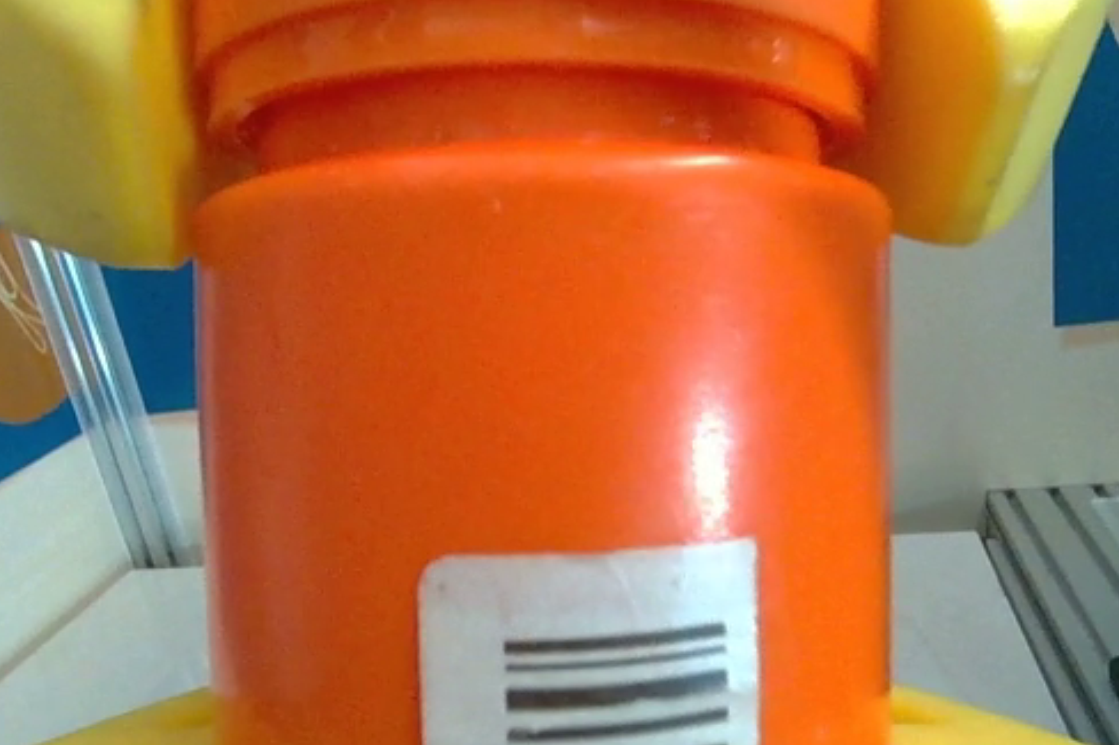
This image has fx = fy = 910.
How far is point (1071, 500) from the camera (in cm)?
63.9
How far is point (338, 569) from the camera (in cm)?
5.2
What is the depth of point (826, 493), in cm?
5.6
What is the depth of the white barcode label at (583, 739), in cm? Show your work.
Real size ≈ 2.0 cm
Edges: (426, 741), (758, 737)
Size in pixels = √((758 - 426)² + (741 - 737)²) = 332 px
Distance from the camera = focal length × real size / size in pixels = 910 × 2.0 / 332 = 5.5 cm
